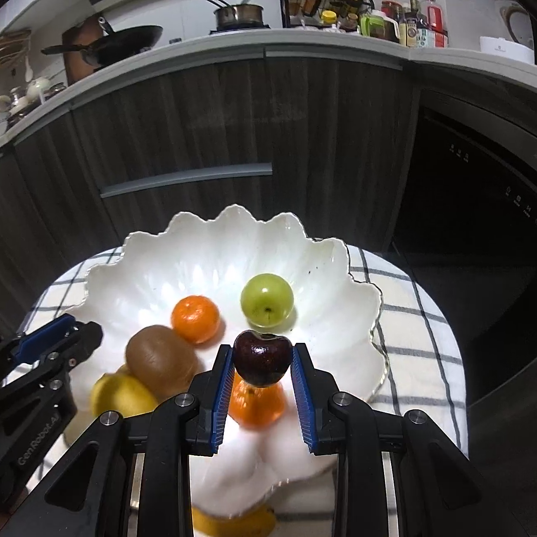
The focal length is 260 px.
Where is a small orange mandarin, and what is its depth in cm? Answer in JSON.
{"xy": [196, 314], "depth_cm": 21.8}
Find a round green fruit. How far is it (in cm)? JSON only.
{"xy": [267, 302], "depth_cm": 21.7}
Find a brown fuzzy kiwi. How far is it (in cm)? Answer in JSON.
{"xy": [159, 359], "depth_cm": 17.6}
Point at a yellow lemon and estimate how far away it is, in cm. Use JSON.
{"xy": [122, 399], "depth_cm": 14.6}
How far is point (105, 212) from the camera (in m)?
0.767
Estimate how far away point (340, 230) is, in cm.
82.5
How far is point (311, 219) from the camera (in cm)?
79.5
